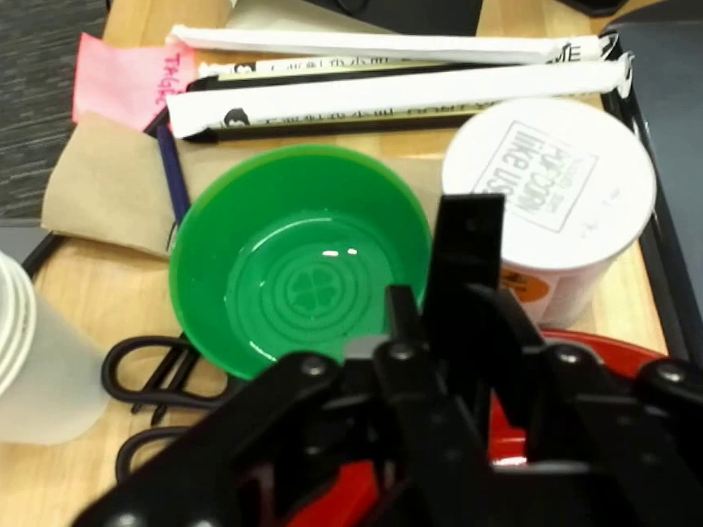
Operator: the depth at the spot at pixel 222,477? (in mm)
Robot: approximately 88 mm
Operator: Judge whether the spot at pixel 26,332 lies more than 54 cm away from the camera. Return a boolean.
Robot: false
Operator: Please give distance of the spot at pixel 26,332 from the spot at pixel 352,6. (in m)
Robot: approximately 0.263 m
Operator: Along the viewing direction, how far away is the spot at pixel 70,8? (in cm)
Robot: approximately 182.9 cm
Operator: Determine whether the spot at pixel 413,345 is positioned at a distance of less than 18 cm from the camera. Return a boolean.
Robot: true
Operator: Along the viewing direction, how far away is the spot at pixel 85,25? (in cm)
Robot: approximately 178.9 cm
